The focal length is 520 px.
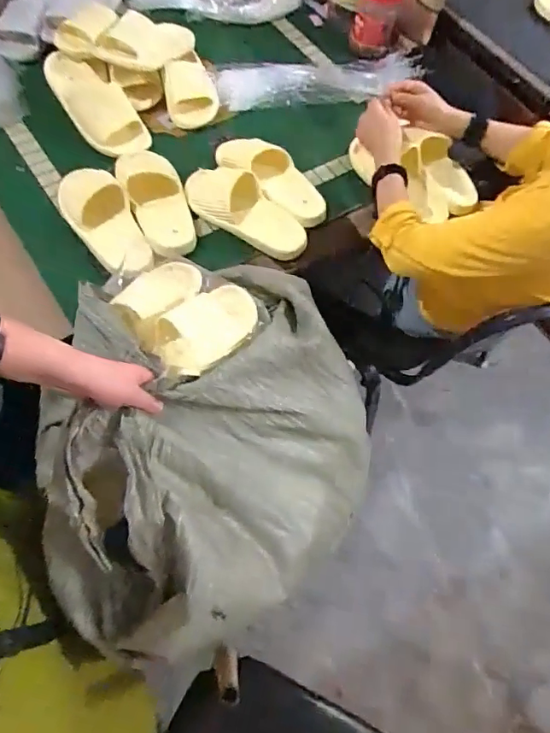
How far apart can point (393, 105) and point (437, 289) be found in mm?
370

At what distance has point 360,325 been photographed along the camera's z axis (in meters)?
1.175

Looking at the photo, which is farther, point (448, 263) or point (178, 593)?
point (448, 263)

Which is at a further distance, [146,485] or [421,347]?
[421,347]

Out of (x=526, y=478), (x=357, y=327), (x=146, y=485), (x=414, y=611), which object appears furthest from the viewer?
(x=526, y=478)

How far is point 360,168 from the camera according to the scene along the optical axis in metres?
1.033

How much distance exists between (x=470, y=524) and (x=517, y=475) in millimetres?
198

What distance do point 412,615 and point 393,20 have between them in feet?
4.519

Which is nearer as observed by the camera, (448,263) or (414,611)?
(448,263)

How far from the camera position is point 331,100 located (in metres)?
1.109

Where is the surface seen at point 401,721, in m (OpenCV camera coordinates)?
(0.301, 0.843, 1.245)

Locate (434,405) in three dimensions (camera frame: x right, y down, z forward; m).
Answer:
(0.484, 0.118, 1.593)

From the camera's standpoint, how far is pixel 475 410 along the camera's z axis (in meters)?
1.562

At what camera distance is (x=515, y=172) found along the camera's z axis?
3.494 feet

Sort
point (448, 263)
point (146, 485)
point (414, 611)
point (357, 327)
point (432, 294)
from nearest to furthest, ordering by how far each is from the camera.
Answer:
point (146, 485), point (448, 263), point (432, 294), point (357, 327), point (414, 611)

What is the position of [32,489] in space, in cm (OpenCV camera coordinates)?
(-38.4, 19.6, 83.2)

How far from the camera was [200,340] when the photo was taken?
2.288ft

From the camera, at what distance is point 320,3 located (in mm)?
1248

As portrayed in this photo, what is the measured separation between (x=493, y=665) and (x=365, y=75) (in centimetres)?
141.5

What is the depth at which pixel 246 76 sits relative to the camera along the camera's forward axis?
1.101 meters

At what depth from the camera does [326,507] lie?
792 mm

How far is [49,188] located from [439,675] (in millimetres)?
1380

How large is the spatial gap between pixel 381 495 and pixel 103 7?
1.340m
